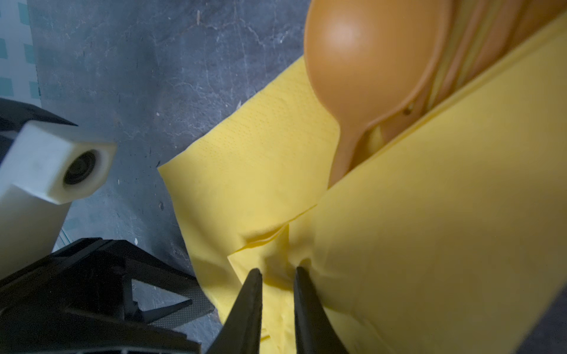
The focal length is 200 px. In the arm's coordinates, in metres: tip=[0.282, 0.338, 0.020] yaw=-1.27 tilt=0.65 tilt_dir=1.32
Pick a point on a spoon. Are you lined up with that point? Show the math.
Spoon: pixel (375, 43)
Where the gripper would land if lowered straight down: (278, 280)
Offset right in the image: about 0.037 m
Offset up in the image: about 0.089 m
Image right, in the arm's axes = (cos(yaw), sin(yaw)) = (cos(-1.27), sin(-1.27)) = (0.296, -0.955)
Image up, in the arm's axes = (-sin(yaw), cos(yaw)) = (0.955, 0.296)
Move = offset right * image right + offset up * image up = 0.037 * (0.296, -0.955) + 0.089 * (0.955, 0.296) = (0.096, -0.009) m
New position = tip + move = (0.282, 0.338) + (0.096, -0.009) = (0.378, 0.329) m
Length of the move = sqrt(0.096^2 + (-0.009)^2) = 0.096 m
Lined up (within 0.02 m)? 0.096 >= 0.02, so no
